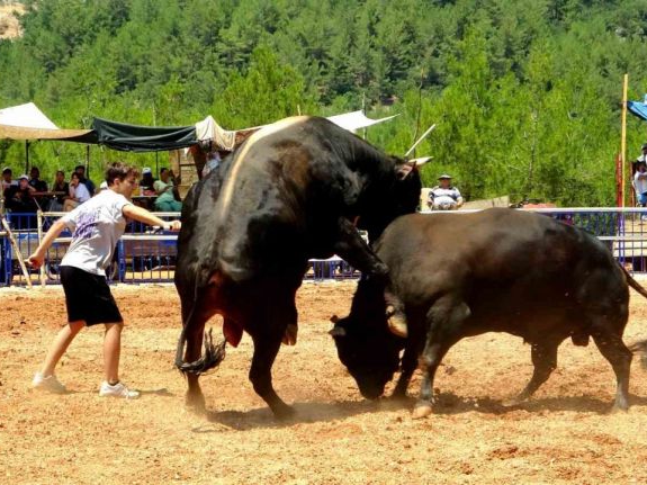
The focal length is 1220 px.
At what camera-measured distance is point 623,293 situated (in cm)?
865

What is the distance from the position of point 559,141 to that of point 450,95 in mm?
5067

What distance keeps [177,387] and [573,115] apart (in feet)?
150

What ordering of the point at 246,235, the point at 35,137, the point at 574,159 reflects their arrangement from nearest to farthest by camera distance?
the point at 246,235 < the point at 35,137 < the point at 574,159

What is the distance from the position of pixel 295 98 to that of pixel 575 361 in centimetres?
3546

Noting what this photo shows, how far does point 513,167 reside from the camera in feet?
116

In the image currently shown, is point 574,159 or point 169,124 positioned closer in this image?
point 574,159

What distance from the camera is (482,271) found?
832 cm

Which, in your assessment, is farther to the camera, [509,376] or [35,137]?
[35,137]

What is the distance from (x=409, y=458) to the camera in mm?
6727

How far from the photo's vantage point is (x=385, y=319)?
28.2 ft

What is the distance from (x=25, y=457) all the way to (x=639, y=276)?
40.0 feet

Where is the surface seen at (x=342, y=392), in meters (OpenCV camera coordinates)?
(0.15, 1.16, 9.47)

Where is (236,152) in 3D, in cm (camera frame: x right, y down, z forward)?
(-59, -61, 834)

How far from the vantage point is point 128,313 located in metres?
13.9

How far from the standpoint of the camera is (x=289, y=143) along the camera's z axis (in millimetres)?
8309

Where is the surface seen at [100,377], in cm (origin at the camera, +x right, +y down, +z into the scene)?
(-180, 109, 985)

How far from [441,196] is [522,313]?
1174cm

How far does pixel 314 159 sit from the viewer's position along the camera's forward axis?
27.3ft

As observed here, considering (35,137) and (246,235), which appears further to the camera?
(35,137)

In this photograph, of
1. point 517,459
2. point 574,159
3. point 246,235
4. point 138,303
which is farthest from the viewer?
point 574,159

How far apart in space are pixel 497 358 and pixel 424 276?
8.65ft

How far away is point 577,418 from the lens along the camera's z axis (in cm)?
804
